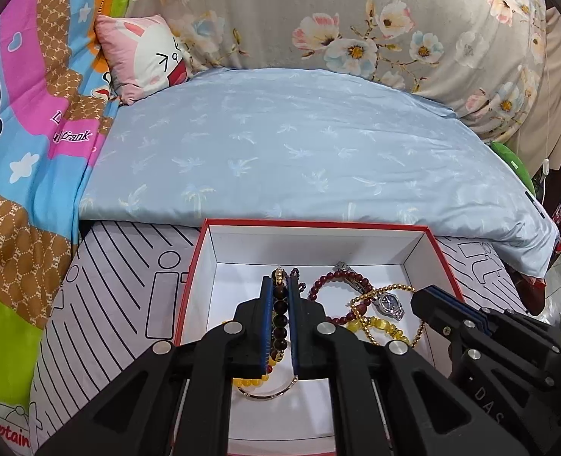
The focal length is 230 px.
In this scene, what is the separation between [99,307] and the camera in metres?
0.181

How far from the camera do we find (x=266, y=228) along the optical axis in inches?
8.18

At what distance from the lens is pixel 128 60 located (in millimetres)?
445

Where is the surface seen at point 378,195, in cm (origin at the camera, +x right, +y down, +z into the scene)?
(13.3, -4.4, 29.3)

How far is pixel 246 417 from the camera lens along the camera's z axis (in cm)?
13.8

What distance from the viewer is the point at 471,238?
299mm

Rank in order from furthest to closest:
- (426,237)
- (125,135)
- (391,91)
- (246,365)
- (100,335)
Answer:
(391,91) → (125,135) → (426,237) → (100,335) → (246,365)

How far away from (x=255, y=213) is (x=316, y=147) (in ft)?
0.617

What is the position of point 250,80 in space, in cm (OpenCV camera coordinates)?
(-10.1, -50.7, 68.0)

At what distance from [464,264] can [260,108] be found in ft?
1.648

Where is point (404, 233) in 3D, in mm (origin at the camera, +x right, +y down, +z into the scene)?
(129, 6, 218)

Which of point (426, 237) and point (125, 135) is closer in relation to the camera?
point (426, 237)

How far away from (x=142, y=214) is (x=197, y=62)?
847mm

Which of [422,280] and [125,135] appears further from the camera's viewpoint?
[125,135]

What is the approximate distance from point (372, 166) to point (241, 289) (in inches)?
10.80

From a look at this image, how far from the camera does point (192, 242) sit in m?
0.257

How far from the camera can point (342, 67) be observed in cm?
77.9

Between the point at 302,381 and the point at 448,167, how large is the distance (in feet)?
1.639

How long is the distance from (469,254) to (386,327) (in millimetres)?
210

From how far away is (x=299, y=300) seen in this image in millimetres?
97

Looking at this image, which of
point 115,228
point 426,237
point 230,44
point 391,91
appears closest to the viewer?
point 426,237

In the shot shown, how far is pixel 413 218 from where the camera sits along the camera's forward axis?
0.269 metres

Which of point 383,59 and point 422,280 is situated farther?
point 383,59
